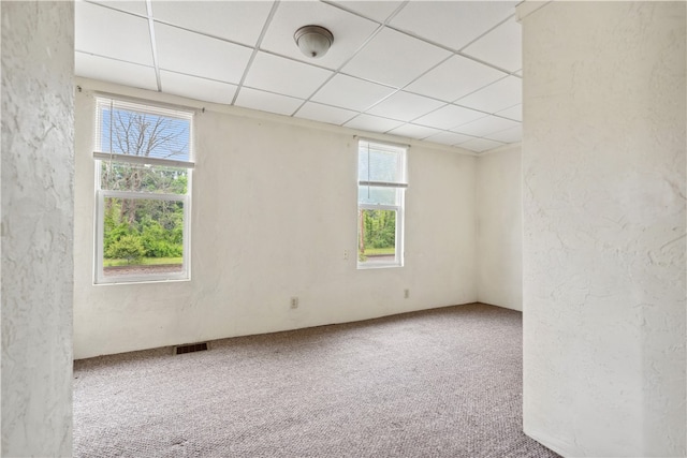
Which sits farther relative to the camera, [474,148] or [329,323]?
[474,148]

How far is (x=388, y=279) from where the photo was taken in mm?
4270

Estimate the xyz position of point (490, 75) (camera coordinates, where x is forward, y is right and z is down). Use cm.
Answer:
(259, 121, -126)

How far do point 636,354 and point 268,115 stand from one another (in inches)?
138

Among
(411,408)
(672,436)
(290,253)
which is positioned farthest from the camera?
(290,253)

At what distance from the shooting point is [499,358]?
9.41 ft

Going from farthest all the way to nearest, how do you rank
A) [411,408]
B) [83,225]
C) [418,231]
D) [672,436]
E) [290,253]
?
1. [418,231]
2. [290,253]
3. [83,225]
4. [411,408]
5. [672,436]

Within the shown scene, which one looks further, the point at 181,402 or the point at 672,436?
the point at 181,402

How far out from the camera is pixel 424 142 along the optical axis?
4.55m

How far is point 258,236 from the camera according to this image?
348 cm

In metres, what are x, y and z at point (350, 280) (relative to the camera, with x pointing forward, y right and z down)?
(4.00, 0.09, 0.65)

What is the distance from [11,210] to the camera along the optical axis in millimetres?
501

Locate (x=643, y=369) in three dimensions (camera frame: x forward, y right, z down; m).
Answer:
(1.34, 1.28, 0.60)

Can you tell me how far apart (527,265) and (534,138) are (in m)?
0.71

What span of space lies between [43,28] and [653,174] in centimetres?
203

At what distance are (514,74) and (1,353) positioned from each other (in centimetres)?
319

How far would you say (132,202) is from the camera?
2975 mm

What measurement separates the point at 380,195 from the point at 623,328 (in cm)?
313

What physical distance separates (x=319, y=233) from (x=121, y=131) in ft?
7.20

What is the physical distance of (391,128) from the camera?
397 cm

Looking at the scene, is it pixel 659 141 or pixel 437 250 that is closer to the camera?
pixel 659 141

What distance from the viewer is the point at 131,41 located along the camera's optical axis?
216cm

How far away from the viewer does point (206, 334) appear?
3.23 m
